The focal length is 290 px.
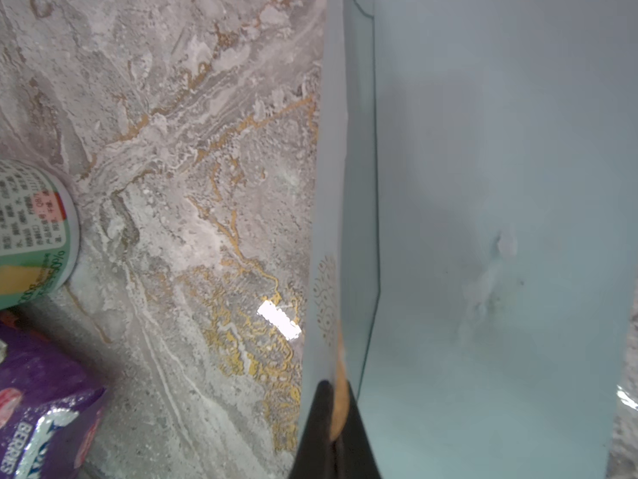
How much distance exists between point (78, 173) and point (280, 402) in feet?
0.46

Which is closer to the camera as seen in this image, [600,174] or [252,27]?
[600,174]

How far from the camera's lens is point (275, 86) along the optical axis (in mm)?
116

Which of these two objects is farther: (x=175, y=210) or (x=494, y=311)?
(x=175, y=210)

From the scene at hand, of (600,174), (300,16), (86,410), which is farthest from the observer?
(86,410)

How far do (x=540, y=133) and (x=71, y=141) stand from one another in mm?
202

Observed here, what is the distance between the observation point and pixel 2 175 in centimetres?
12.4

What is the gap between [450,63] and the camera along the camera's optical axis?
99mm

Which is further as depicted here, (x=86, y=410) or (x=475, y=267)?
(x=86, y=410)

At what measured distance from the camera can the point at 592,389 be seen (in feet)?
0.32

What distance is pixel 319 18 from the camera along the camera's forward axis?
11.0cm

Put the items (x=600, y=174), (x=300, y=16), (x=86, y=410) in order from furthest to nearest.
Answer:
(x=86, y=410) > (x=300, y=16) > (x=600, y=174)

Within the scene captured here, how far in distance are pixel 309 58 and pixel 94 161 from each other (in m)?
0.11

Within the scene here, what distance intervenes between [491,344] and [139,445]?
16.8 cm

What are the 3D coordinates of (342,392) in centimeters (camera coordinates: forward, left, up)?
(8.4, -0.7, -4.1)

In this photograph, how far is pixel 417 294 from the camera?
0.11 meters

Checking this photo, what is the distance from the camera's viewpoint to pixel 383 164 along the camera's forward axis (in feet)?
0.36

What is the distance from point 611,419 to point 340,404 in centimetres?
9.9

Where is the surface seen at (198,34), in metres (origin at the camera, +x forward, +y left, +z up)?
(0.123, 0.050, 0.081)

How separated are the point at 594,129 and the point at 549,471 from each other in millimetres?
115

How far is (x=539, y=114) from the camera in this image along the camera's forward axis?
0.09 metres

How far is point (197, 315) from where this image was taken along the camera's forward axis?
13.5cm

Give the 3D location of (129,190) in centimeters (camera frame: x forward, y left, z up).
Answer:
(13.8, 8.7, 2.1)
